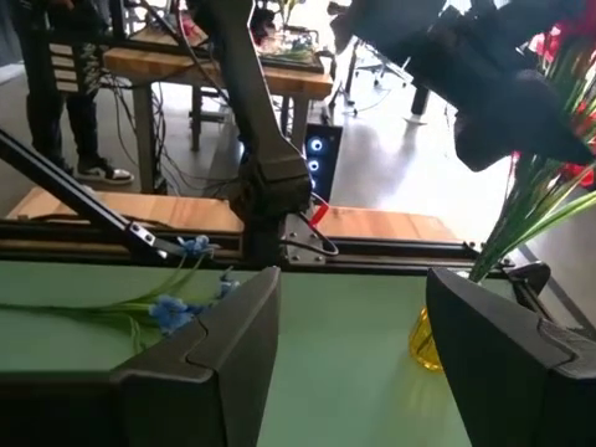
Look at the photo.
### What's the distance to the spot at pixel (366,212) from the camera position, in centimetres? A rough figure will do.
Roughly 71 cm

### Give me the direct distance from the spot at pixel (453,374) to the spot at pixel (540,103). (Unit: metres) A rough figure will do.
Roughly 0.20 m

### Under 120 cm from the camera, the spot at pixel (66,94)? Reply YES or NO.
NO

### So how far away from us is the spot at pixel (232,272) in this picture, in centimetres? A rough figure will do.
Roughly 53 cm

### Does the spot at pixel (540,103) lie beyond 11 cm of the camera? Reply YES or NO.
YES

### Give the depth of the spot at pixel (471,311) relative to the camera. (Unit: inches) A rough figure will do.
Roughly 3 in

